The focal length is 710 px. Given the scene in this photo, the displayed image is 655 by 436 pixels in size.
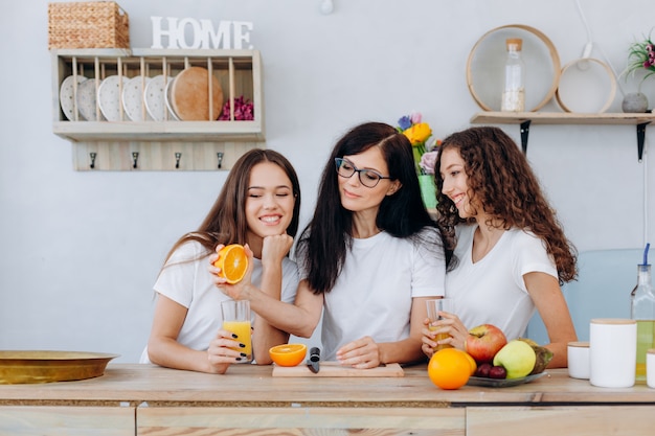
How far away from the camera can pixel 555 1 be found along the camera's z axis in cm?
317

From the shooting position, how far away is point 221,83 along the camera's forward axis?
310 centimetres

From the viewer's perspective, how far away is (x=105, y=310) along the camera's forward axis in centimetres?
317

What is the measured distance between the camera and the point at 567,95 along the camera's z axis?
123 inches

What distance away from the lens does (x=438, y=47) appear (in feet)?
10.4

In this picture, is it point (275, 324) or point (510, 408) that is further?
point (275, 324)

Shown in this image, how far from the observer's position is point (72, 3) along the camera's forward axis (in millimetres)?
2867

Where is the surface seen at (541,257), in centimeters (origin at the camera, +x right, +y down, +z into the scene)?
(54, 10, 178)

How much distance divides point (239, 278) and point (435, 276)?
1.85 feet

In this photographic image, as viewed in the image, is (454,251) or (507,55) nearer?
(454,251)

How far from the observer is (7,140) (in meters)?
3.14

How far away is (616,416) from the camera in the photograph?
1.32 m

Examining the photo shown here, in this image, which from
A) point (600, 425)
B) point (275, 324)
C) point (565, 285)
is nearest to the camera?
point (600, 425)

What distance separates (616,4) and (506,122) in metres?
0.74

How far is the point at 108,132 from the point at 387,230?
4.70 feet

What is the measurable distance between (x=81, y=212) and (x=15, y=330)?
23.6 inches

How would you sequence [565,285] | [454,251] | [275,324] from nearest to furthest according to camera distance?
[275,324] < [454,251] < [565,285]

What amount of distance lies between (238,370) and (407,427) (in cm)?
46

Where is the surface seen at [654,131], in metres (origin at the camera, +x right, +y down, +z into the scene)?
(1.47, -0.39, 3.21)

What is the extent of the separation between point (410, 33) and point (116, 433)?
7.61ft

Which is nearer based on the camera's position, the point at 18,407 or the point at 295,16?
the point at 18,407

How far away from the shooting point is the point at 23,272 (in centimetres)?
315

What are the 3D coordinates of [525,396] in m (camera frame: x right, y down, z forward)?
(0.37, 0.33, 1.33)
